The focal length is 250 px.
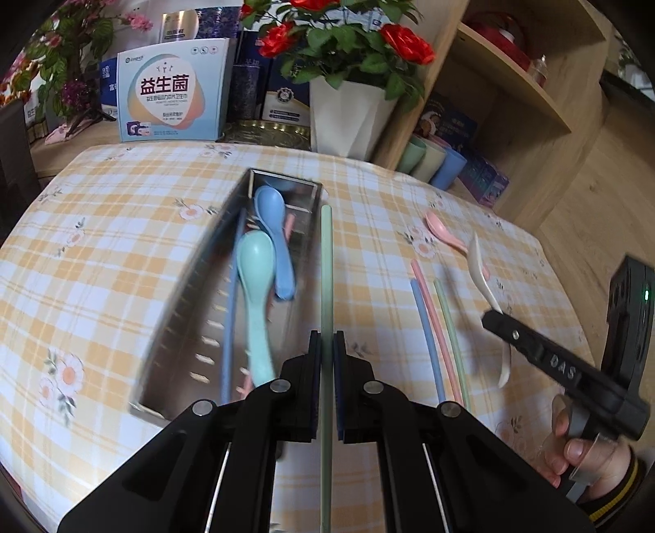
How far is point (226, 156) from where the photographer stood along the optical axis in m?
0.368

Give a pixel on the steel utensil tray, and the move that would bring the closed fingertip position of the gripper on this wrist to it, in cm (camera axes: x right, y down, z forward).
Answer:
(197,304), offset (-11.0, -0.8, 6.5)

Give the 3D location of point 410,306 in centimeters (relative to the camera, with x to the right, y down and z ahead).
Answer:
(9.2, 3.7, 26.1)

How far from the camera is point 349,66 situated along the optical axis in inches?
11.13

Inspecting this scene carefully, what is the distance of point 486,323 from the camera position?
17.8cm

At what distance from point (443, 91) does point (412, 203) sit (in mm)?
509

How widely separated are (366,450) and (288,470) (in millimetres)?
61

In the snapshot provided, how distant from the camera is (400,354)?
0.721 feet

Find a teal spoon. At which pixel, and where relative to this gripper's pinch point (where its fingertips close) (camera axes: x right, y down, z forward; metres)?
[256,287], offset (-0.059, -0.022, 0.079)

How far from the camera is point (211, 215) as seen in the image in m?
0.270

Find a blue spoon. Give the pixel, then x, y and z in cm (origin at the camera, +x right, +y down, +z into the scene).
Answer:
(275, 234), at (-5.1, -3.9, 25.0)

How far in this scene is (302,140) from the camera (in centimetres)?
53.9

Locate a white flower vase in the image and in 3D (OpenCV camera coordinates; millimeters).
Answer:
[348,115], at (39, -267, 369)

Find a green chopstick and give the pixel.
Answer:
(326, 263)

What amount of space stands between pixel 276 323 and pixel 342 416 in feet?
0.481

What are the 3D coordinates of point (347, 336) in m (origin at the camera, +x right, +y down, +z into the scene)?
(0.019, 0.057, 0.218)

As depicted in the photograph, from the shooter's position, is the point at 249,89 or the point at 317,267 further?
the point at 249,89

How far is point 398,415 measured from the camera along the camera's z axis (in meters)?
0.064

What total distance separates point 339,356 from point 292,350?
0.322ft

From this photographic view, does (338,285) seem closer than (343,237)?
Yes

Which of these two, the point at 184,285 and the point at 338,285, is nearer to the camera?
the point at 184,285

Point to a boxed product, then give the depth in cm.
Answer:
(172, 90), 34.1 cm

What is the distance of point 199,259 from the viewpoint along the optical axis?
186mm
